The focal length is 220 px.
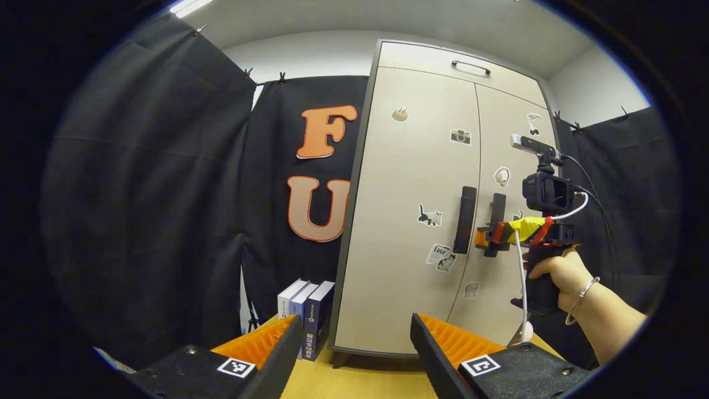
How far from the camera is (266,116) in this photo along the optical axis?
39.46 inches

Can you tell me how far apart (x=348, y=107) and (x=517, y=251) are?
3.123 feet

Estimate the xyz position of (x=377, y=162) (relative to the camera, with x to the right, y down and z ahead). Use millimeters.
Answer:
(48, -88, 435)

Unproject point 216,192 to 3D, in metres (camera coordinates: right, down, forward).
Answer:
(-0.628, -0.047, 0.830)

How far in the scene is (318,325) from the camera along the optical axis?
0.47 meters

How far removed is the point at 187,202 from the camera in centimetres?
65.2

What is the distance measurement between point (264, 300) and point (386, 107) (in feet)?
3.78

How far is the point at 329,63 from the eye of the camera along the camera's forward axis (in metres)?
1.02

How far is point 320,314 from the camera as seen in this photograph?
1.563 ft

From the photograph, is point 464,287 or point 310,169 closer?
point 464,287

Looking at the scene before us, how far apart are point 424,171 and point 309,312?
47.6cm

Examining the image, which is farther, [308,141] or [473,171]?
[308,141]

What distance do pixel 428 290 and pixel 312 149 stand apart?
0.83 meters

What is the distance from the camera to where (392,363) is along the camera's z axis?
0.45 m

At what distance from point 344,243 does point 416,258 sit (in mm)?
155

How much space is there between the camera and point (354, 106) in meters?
0.95

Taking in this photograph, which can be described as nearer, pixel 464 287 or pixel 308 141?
pixel 464 287

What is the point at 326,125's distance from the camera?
3.152ft

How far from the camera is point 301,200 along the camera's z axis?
0.96 metres

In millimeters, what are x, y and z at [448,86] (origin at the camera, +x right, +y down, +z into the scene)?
(231, -326, 428)

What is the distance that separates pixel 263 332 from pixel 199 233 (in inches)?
34.55
